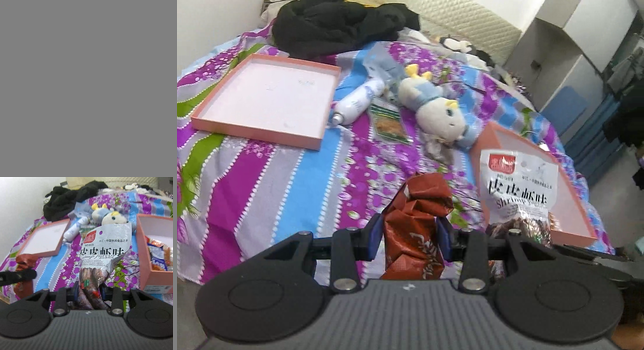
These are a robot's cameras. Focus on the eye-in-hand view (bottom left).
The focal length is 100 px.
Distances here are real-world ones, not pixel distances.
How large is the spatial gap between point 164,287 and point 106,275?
0.225 m

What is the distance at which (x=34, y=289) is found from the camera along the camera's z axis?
35.7 cm

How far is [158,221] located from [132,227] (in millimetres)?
150

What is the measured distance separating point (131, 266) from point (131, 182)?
186.4 centimetres

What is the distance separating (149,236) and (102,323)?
52.9cm

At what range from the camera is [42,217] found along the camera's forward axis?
94.3 cm

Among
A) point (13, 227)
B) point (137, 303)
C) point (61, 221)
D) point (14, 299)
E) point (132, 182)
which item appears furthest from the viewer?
point (132, 182)

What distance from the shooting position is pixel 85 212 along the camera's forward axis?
596 millimetres

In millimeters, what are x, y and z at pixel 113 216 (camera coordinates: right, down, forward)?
(131, -227, 430)

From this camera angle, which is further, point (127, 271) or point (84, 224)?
point (84, 224)

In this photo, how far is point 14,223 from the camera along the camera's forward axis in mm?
1050

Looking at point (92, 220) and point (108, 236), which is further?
point (92, 220)

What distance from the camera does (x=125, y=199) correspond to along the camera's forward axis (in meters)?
0.591

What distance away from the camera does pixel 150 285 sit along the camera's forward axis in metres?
0.219

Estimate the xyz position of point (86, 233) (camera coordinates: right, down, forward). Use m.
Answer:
(-0.002, -0.169, 0.529)

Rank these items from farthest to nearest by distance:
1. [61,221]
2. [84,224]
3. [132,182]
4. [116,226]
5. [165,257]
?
[132,182]
[61,221]
[84,224]
[165,257]
[116,226]

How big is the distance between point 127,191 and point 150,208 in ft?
2.703

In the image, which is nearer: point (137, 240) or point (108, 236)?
point (108, 236)

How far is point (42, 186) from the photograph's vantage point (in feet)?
4.553

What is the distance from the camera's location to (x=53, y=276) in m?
0.378

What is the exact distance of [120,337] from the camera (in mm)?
36

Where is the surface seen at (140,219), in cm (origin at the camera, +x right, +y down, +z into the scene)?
(26.1, -20.9, 38.9)

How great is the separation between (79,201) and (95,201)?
144 millimetres
